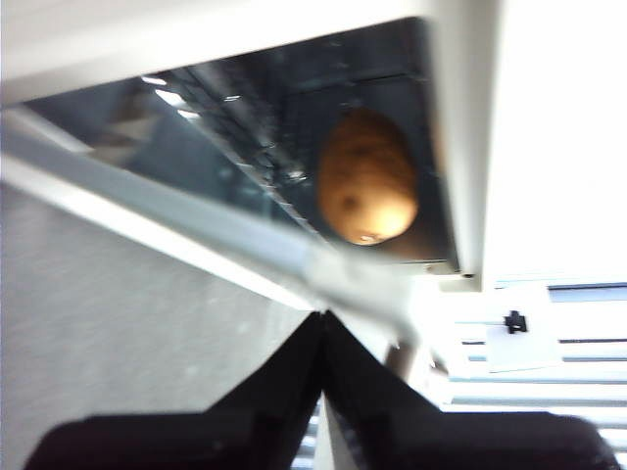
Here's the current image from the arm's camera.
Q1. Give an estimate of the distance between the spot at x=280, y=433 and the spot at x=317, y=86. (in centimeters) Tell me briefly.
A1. Somewhere around 31.7cm.

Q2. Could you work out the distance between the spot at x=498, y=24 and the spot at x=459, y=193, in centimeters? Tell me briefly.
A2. Roughly 8.1cm in a straight line.

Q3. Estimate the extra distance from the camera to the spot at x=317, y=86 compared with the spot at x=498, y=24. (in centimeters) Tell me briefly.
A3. by 23.9cm

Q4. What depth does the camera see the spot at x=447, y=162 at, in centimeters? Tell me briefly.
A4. I'd estimate 16.6cm.

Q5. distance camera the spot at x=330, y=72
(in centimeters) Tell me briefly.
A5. Approximately 33.9cm.

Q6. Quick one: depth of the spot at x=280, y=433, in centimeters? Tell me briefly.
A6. It's roughly 7.1cm from the lens.

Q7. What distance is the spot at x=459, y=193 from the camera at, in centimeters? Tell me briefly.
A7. Its depth is about 18.5cm.

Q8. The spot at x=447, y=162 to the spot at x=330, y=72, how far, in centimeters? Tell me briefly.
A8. Roughly 20.2cm.

